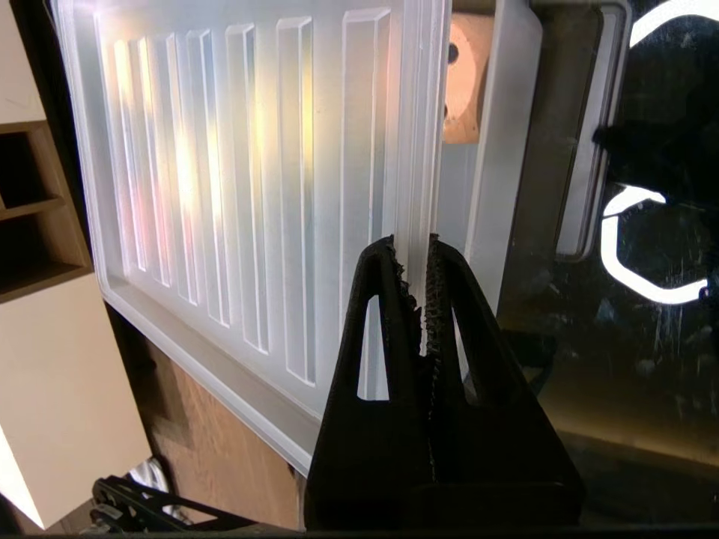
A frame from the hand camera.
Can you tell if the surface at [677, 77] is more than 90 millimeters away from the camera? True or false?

True.

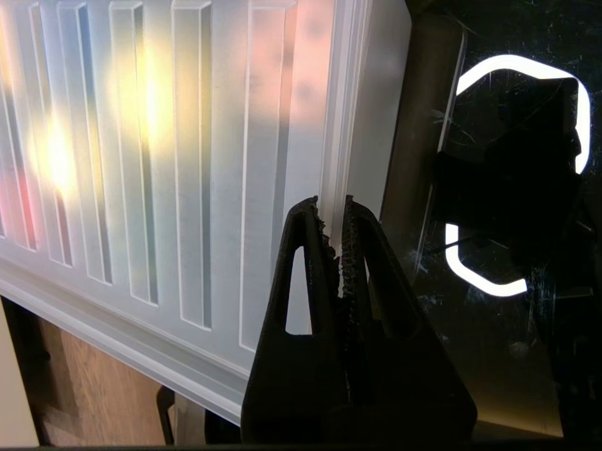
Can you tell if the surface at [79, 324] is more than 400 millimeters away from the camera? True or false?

False.

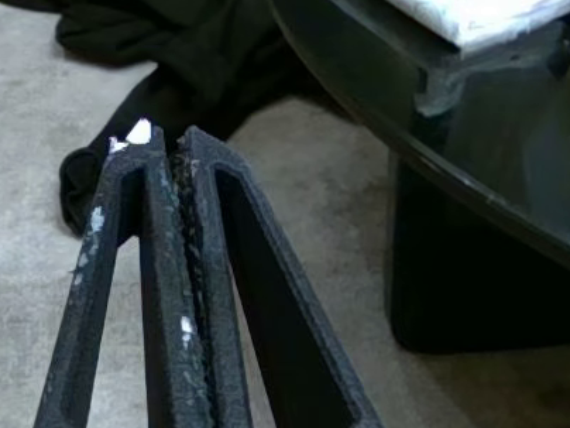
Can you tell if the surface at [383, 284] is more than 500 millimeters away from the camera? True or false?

True.

